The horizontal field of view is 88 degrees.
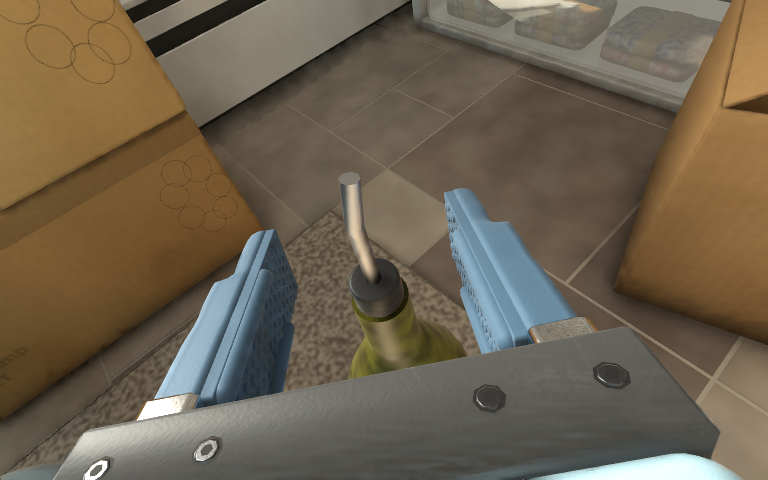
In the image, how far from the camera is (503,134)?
630mm

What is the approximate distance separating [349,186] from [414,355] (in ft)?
0.38

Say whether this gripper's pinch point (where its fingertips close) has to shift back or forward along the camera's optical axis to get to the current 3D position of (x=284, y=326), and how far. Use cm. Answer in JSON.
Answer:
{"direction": "back", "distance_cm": 2.0}

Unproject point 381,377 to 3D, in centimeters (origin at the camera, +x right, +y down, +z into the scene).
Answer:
(0.0, 2.3, 6.6)

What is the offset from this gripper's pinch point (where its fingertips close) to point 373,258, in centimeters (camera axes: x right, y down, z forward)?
(0.2, 0.6, 0.0)

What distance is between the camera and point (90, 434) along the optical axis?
6.8 cm

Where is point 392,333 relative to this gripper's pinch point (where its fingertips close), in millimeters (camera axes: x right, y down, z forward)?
(10, 41, 27)

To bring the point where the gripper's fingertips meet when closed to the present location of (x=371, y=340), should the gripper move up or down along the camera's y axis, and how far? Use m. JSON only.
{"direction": "down", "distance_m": 0.048}

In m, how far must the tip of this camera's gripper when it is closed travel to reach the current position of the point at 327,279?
0.37

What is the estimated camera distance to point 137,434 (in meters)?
0.07

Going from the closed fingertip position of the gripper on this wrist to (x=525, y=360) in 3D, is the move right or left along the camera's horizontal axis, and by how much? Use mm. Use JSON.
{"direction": "right", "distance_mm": 29}

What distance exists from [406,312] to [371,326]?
0.02 metres

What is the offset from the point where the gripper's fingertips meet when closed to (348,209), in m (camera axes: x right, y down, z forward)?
(-0.005, -0.011, -0.024)

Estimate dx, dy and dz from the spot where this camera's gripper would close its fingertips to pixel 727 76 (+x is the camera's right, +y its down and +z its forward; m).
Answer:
(0.242, -0.113, 0.120)

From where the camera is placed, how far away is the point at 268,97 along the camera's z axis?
0.81m

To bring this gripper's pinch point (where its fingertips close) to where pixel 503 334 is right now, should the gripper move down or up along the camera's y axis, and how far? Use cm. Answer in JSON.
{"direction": "down", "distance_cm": 1.9}

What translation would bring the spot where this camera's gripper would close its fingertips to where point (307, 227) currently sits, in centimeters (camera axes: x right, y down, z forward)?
(-10.4, -1.9, 42.2)

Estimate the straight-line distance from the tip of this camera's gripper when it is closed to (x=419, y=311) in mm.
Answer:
329

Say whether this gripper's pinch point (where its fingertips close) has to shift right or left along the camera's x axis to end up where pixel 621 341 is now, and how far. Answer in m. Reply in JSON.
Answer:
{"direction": "right", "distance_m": 0.043}
